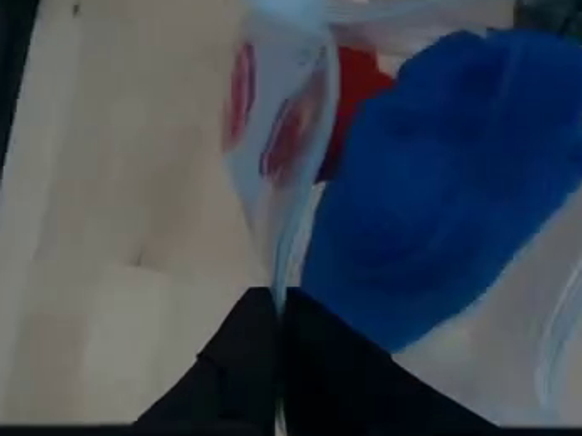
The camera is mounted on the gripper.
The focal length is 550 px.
From the viewpoint of this photo, the point at (x=168, y=218) is 31 centimetres away.
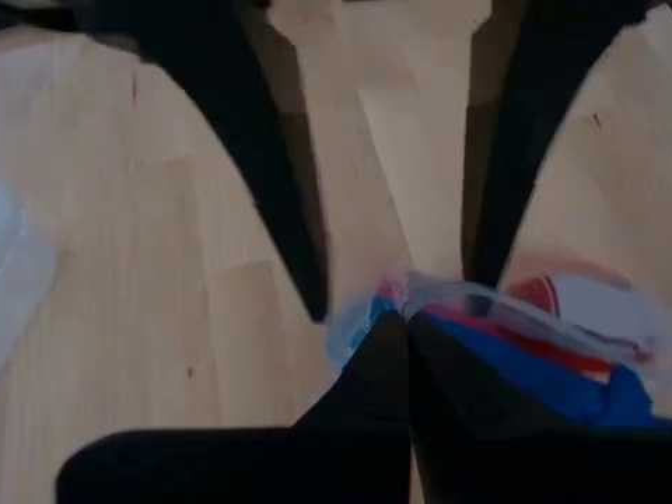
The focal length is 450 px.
From the viewpoint of this photo, the point at (x=527, y=263) is 27 centimetres away.
